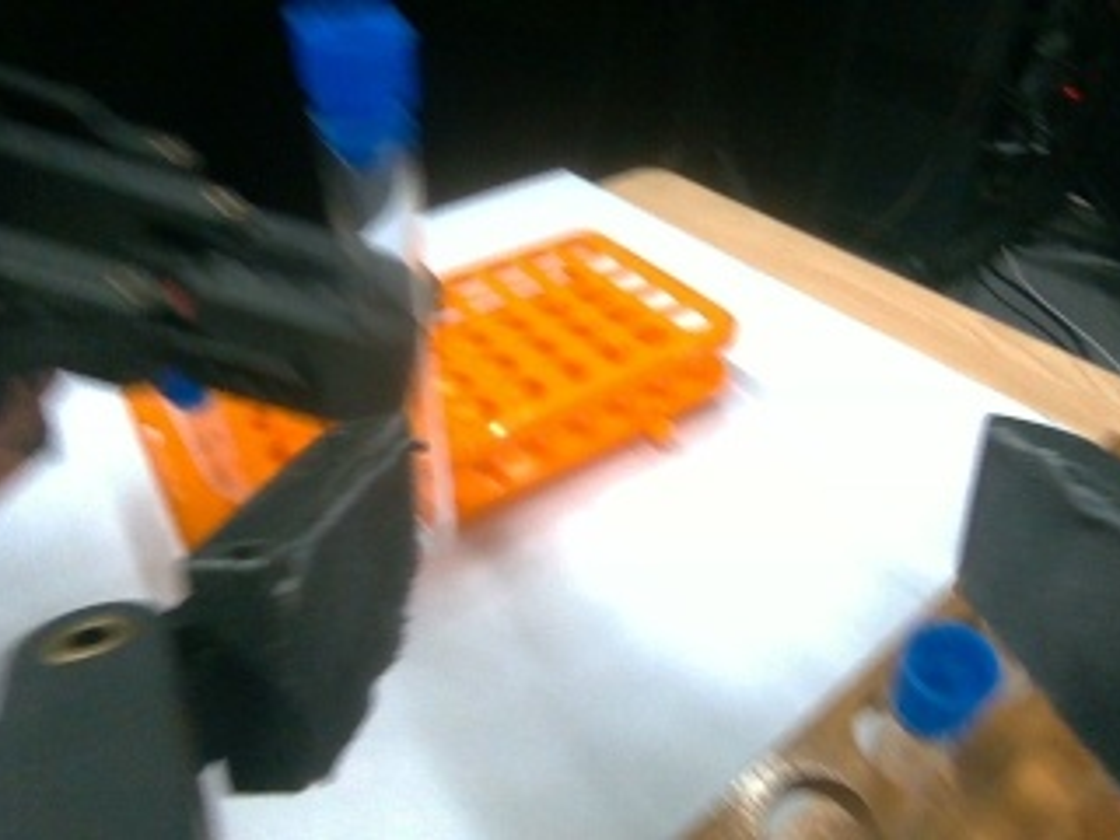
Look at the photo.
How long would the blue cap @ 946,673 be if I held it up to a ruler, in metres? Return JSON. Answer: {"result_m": 0.021}
